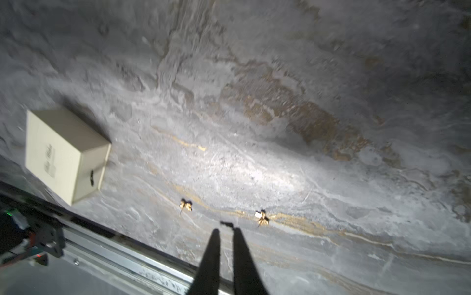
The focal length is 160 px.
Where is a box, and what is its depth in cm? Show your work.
Pixel: (67, 152)
Opposite edges: (40, 179), (84, 123)
Size in the image = √((84 - 40)² + (179 - 123)²) = 71 px
Actual size ≈ 8.6 cm
Distance from the camera = focal length × actual size / size in the image = 160 × 8.6 / 71 = 19.4 cm
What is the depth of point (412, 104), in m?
0.115
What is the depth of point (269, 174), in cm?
15.7
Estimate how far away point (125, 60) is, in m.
0.170
